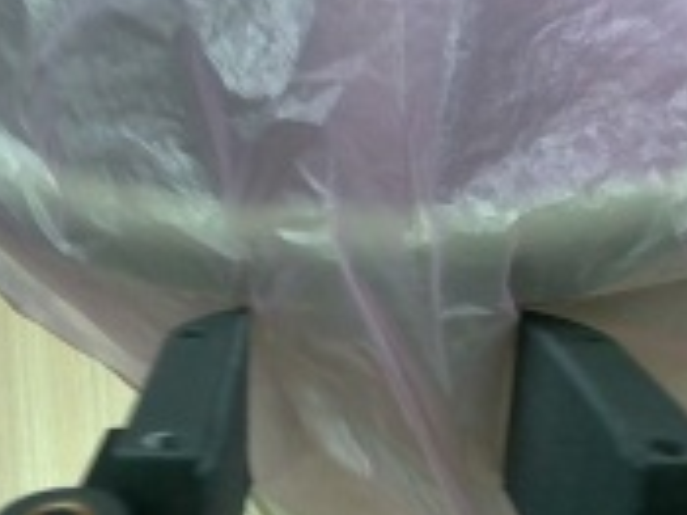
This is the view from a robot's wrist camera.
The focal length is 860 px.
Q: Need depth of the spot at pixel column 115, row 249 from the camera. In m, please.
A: 0.101
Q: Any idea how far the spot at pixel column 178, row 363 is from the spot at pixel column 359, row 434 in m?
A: 0.035
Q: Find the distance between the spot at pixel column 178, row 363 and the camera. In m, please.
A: 0.088
